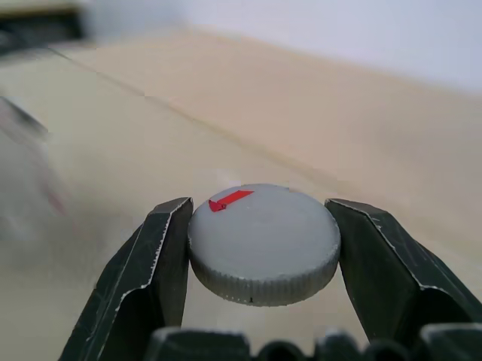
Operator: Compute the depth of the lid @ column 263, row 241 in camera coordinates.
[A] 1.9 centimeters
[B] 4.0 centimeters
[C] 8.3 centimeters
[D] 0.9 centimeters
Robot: C
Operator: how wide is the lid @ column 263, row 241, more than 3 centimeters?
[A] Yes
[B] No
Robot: A
